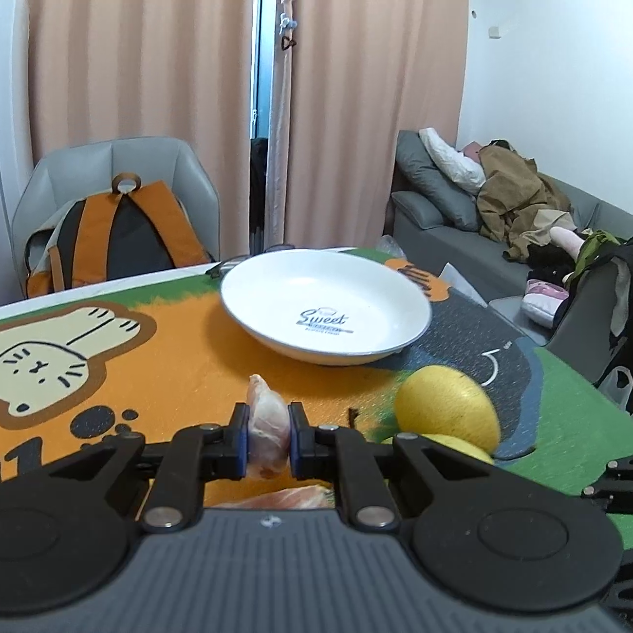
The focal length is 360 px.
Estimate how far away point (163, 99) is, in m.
1.185
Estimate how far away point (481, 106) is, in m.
1.912
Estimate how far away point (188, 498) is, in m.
0.064
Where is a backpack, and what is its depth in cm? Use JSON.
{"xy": [112, 233], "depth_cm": 62.8}
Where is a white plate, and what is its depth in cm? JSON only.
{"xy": [318, 306], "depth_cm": 38.4}
